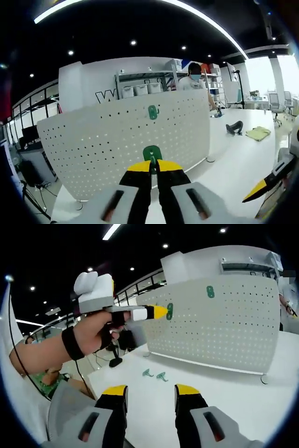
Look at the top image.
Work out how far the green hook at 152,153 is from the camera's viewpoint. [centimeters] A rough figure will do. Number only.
13

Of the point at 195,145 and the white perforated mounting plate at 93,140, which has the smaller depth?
white perforated mounting plate at 93,140

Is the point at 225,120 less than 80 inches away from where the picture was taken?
yes

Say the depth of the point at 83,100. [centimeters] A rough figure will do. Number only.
210

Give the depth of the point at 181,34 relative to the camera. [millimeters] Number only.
2171

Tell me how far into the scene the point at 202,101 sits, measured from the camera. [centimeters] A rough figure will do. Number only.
40

